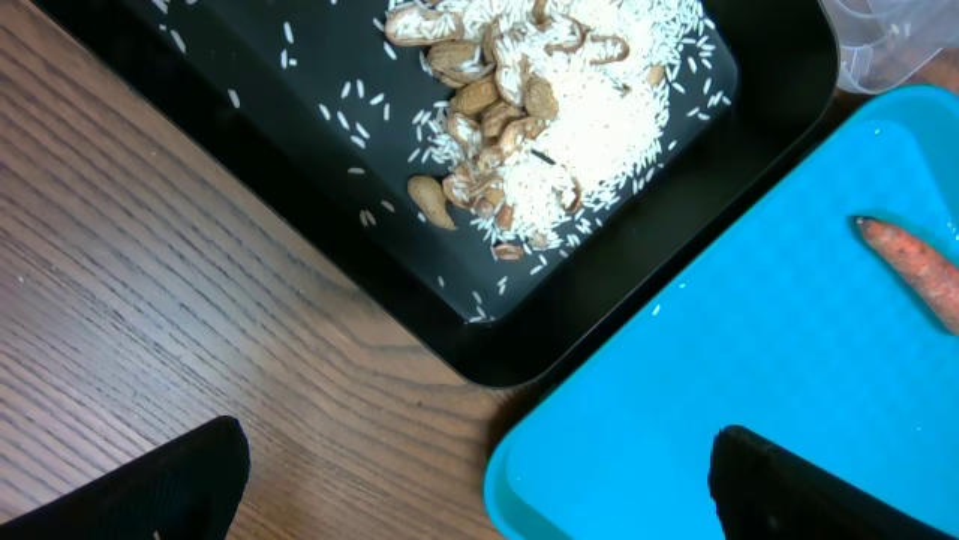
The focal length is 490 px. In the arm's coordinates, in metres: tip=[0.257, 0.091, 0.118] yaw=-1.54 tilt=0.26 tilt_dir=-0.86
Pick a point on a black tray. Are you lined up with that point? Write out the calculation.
Black tray: at (288, 155)
Going straight down, the gripper lands at: (420, 269)
Gap right in the image ≈ -0.050 m
Gap up in the image ≈ 0.049 m
Image right, in the arm's axes = (cos(yaw), sin(yaw)) = (cos(-1.54), sin(-1.54)) = (0.031, -1.000)
Image up, in the arm's axes = (-sin(yaw), cos(yaw)) = (1.000, 0.031)
Move = gap right * image right + gap up * image up = -0.050 * (0.031, -1.000) + 0.049 * (1.000, 0.031) = (0.047, 0.052) m
Goal = tip + move = (0.257, 0.091) + (0.047, 0.052) = (0.304, 0.143) m
Length of the move = sqrt(0.047^2 + 0.052^2) = 0.070 m
Lined up (within 0.02 m)? 0.070 >= 0.02, so no
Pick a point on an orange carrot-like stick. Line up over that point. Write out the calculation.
Orange carrot-like stick: at (926, 270)
Going straight down, the gripper lands at: (420, 269)
Gap right in the image ≈ 0.253 m
Gap up in the image ≈ -0.008 m
Image right, in the arm's axes = (cos(yaw), sin(yaw)) = (cos(-1.54), sin(-1.54)) = (0.031, -1.000)
Image up, in the arm's axes = (-sin(yaw), cos(yaw)) = (1.000, 0.031)
Move = gap right * image right + gap up * image up = 0.253 * (0.031, -1.000) + (-0.008) * (1.000, 0.031) = (0.000, -0.253) m
Goal = tip + move = (0.257, 0.091) + (0.000, -0.253) = (0.257, -0.162) m
Length of the move = sqrt(0.000^2 + (-0.253)^2) = 0.253 m
Lined up to begin with (within 0.02 m)? 0.253 >= 0.02, so no
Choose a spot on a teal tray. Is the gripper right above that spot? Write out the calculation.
Teal tray: at (787, 344)
Going straight down, the gripper lands at: (420, 269)
Gap right in the image ≈ 0.198 m
Gap up in the image ≈ -0.053 m
Image right, in the arm's axes = (cos(yaw), sin(yaw)) = (cos(-1.54), sin(-1.54)) = (0.031, -1.000)
Image up, in the arm's axes = (-sin(yaw), cos(yaw)) = (1.000, 0.031)
Move = gap right * image right + gap up * image up = 0.198 * (0.031, -1.000) + (-0.053) * (1.000, 0.031) = (-0.047, -0.200) m
Goal = tip + move = (0.257, 0.091) + (-0.047, -0.200) = (0.210, -0.109) m
Length of the move = sqrt((-0.047)^2 + (-0.200)^2) = 0.205 m
Lined up (within 0.02 m)? 0.205 >= 0.02, so no
